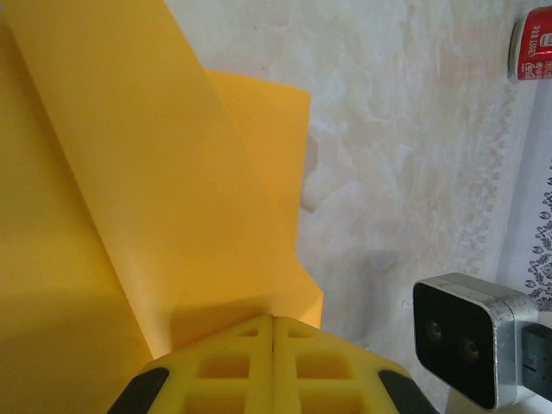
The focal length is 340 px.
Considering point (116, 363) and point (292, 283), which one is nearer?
point (116, 363)

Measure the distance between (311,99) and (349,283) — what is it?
0.279ft

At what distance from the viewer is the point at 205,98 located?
6.7cm

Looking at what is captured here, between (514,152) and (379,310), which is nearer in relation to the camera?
(379,310)

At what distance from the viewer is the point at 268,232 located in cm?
8.5

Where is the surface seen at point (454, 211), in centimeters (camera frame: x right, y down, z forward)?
(15.1, 0.1, 27.5)

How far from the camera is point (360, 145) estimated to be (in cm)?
14.1

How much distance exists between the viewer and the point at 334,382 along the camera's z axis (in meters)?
0.060

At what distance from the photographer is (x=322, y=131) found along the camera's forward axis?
118 mm

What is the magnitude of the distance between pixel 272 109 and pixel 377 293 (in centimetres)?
12.9

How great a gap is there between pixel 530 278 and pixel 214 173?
27.29 inches

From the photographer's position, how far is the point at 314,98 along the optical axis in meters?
0.112

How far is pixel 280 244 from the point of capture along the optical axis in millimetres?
89

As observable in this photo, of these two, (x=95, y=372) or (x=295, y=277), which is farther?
(x=295, y=277)

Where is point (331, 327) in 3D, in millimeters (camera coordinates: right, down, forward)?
(27, 51, 148)

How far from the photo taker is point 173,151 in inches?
2.56

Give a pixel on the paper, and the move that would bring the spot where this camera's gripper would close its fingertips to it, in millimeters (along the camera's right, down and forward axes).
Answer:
[129,190], offset (-26, -38, -32)

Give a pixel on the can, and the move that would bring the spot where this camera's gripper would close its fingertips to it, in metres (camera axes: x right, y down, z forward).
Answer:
(535, 43), offset (0.249, -0.191, 0.223)
